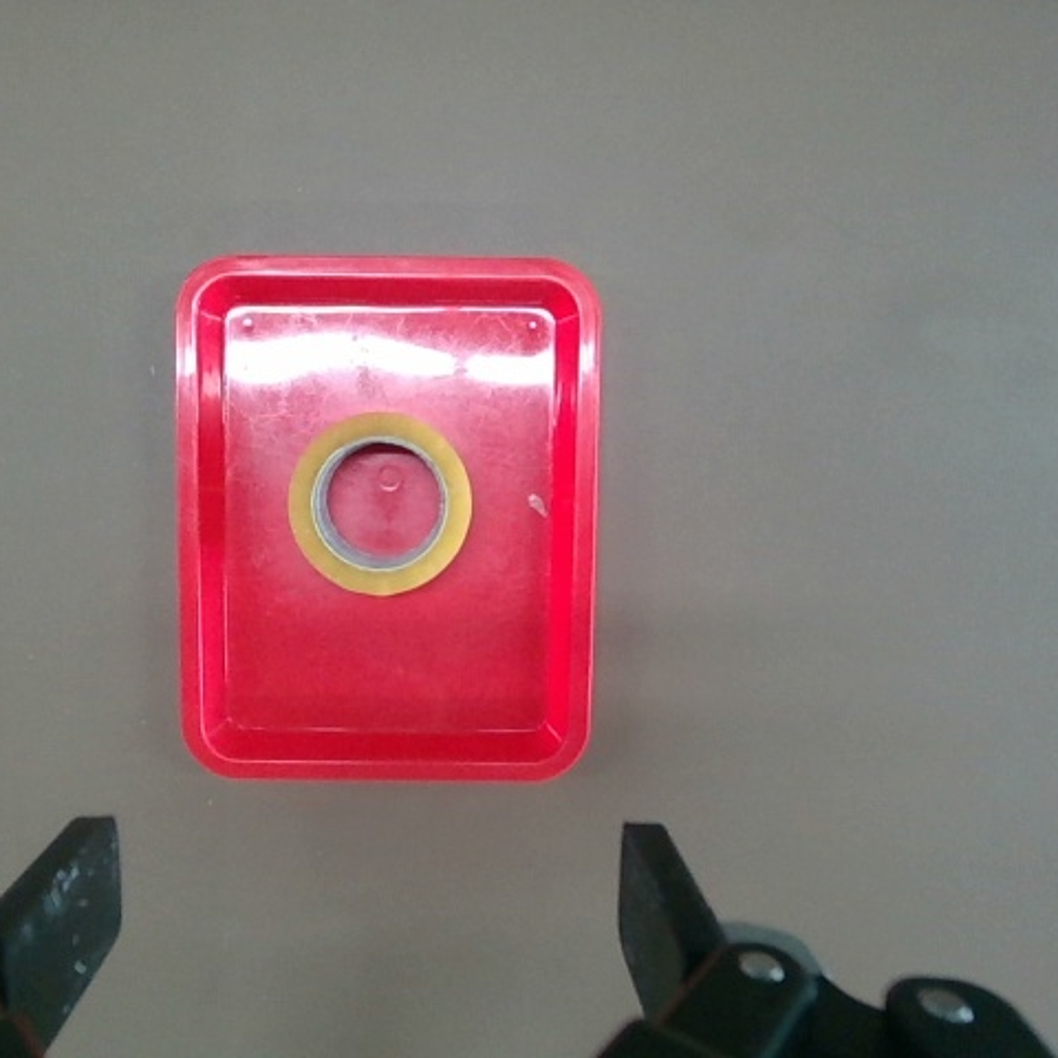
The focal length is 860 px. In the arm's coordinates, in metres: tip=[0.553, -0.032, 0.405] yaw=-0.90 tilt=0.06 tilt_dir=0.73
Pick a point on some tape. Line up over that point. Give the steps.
Tape: pixel (369, 574)
Going straight down, the gripper lands at: (416, 587)
Gap right in the image ≈ -0.028 m
Gap up in the image ≈ 0.015 m
Image right, in the arm's axes = (cos(yaw), sin(yaw)) = (cos(-0.90), sin(-0.90)) = (0.622, -0.783)
Image up, in the arm's axes = (-sin(yaw), cos(yaw)) = (0.783, 0.622)
Move = gap right × image right + gap up × image up = -0.028 × (0.622, -0.783) + 0.015 × (0.783, 0.622) = (-0.006, 0.031) m
New position = tip + move = (0.553, -0.032) + (-0.006, 0.031) = (0.547, -0.001) m
Distance to move = √((-0.006)² + 0.031²) = 0.032 m
Lined up to begin with (within 0.02 m)? 0.032 ≥ 0.02, so no
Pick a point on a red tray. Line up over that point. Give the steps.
Red tray: pixel (358, 649)
Going straight down, the gripper lands at: (416, 587)
Gap right in the image ≈ -0.040 m
Gap up in the image ≈ -0.041 m
Image right, in the arm's axes = (cos(yaw), sin(yaw)) = (cos(-0.90), sin(-0.90)) = (0.622, -0.783)
Image up, in the arm's axes = (-sin(yaw), cos(yaw)) = (0.783, 0.622)
Move = gap right × image right + gap up × image up = -0.040 × (0.622, -0.783) + (-0.041) × (0.783, 0.622) = (-0.057, 0.006) m
New position = tip + move = (0.553, -0.032) + (-0.057, 0.006) = (0.496, -0.026) m
Distance to move = √((-0.057)² + 0.006²) = 0.057 m
Lined up to begin with (within 0.02 m)? 0.057 ≥ 0.02, so no
